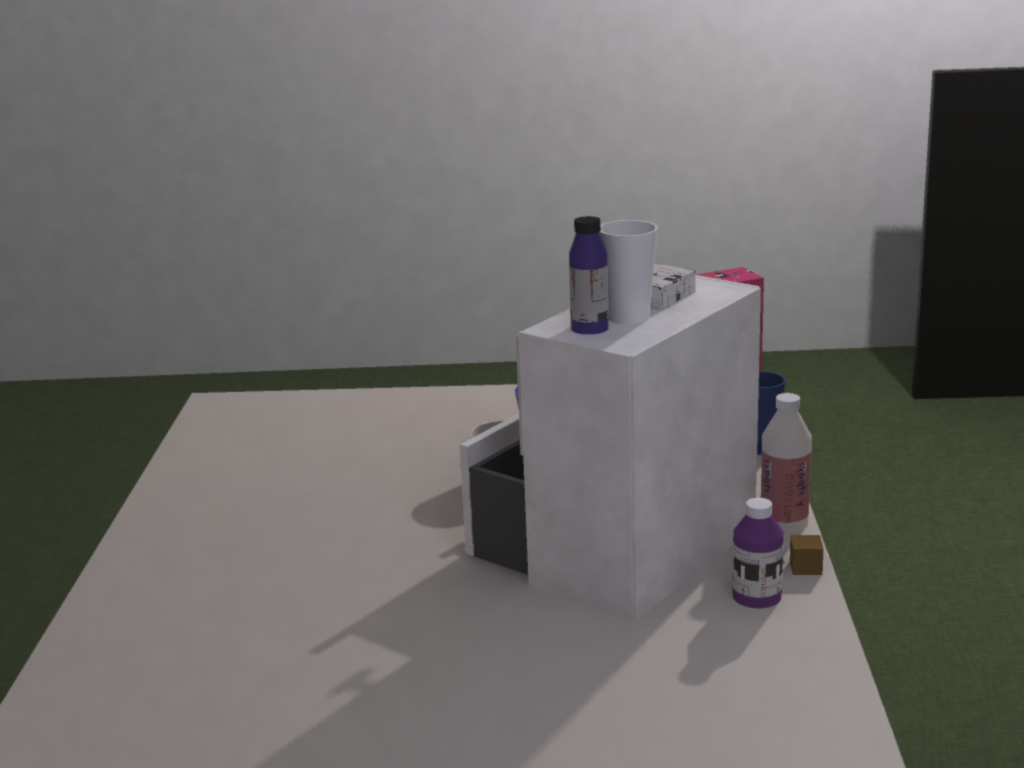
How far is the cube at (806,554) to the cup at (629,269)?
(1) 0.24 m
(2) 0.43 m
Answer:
(2)
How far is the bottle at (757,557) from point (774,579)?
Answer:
0.04 m.
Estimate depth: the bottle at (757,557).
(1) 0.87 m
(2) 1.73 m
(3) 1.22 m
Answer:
(2)
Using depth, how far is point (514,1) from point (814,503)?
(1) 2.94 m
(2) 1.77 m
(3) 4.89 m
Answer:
(2)
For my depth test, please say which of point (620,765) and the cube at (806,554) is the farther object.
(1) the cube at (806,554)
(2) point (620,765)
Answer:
(1)
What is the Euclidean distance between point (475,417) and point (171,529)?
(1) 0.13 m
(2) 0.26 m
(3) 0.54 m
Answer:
(3)
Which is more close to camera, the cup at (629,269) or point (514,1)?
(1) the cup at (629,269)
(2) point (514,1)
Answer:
(1)
